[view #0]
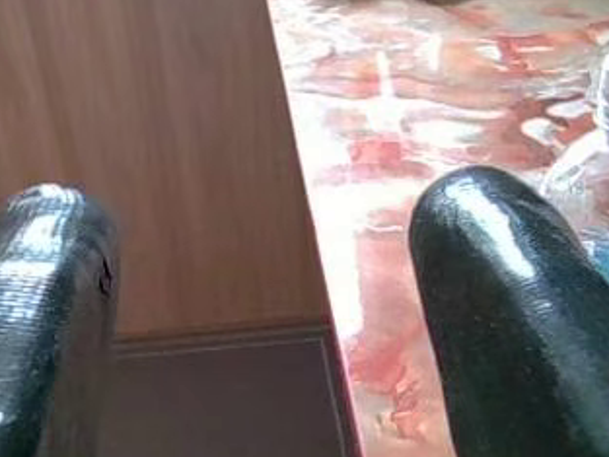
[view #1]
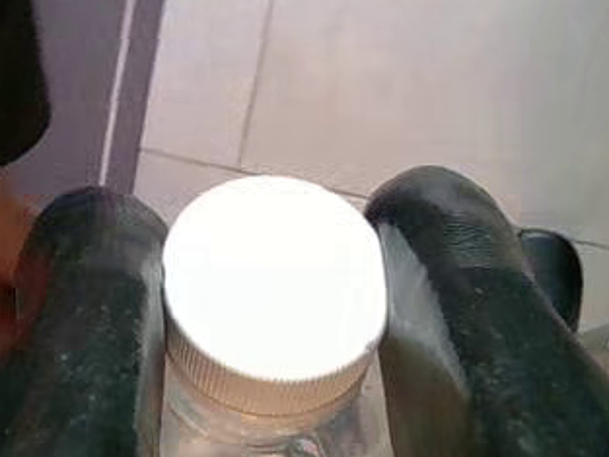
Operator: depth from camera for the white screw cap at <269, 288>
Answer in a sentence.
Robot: Its depth is about 8.7 cm.
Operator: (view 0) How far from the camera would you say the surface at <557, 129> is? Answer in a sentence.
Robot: It's 47.8 cm away.
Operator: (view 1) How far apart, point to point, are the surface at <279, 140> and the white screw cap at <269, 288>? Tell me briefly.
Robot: approx 56.6 cm
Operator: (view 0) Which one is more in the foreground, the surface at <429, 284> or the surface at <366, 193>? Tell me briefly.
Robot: Should be the surface at <429, 284>.
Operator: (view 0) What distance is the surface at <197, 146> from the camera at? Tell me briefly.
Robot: About 121.5 cm.
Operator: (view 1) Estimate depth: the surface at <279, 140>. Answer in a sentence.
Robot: It's roughly 64.7 cm from the lens.
